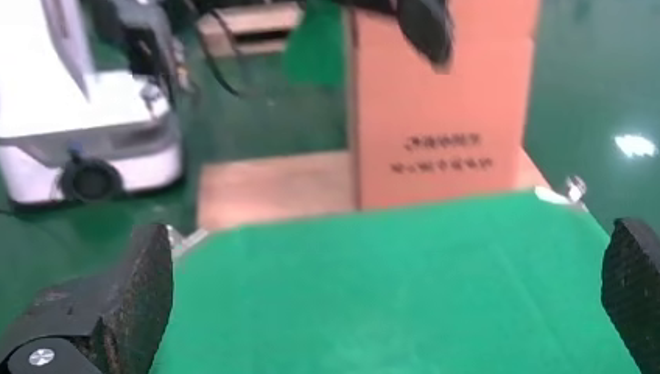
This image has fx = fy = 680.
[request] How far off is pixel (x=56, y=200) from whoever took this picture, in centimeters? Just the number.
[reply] 112.6
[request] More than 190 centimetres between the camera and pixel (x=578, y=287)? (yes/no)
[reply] no
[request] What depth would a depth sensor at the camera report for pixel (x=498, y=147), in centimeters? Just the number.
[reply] 91.3
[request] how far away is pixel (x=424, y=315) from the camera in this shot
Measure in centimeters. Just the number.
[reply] 75.8
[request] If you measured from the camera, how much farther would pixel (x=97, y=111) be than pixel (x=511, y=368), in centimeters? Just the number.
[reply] 36.4
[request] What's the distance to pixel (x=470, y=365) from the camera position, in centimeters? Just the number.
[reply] 69.6
